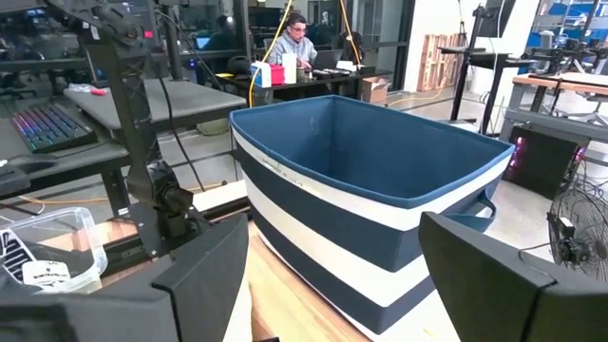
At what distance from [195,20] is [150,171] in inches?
132.43

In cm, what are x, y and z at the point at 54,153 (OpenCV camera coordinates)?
(-70.9, -4.9, 84.6)

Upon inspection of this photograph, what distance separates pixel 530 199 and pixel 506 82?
4.612 feet

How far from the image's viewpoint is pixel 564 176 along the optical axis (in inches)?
90.44

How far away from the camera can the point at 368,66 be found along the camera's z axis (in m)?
3.00

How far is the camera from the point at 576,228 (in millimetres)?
1343

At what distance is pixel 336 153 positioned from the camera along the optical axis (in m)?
0.72

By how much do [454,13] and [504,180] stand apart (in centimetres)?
369.9

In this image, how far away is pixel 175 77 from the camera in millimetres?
1432

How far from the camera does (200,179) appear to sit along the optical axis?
2.65 meters

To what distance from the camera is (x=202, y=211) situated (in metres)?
0.71

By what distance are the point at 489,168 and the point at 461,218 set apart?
0.08 m

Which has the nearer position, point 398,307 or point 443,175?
point 398,307

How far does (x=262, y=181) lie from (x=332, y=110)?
0.29m

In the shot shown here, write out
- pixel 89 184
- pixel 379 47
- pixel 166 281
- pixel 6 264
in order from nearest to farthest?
1. pixel 166 281
2. pixel 6 264
3. pixel 89 184
4. pixel 379 47

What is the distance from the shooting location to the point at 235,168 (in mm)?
2842

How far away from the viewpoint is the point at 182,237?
62.1 cm

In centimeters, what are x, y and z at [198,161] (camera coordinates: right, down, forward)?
(-107.5, -9.5, 294.6)

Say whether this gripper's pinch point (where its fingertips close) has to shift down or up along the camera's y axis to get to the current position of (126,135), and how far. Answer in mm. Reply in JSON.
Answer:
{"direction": "up", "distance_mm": 77}

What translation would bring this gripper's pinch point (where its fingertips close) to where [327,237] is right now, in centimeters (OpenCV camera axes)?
(1.2, 6.8, 29.3)

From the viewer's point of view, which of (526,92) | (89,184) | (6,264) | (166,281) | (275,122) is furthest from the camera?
(526,92)

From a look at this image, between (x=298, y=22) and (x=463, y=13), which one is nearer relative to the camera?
(x=298, y=22)

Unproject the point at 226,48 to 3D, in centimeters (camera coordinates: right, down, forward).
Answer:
(-94.4, -137.5, 346.0)

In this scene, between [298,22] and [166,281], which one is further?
[298,22]

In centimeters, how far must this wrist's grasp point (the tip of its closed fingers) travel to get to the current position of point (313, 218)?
30.1

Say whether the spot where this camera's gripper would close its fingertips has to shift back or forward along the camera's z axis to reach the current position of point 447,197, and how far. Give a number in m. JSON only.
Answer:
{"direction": "forward", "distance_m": 0.224}

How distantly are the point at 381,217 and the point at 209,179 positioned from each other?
252.0 centimetres
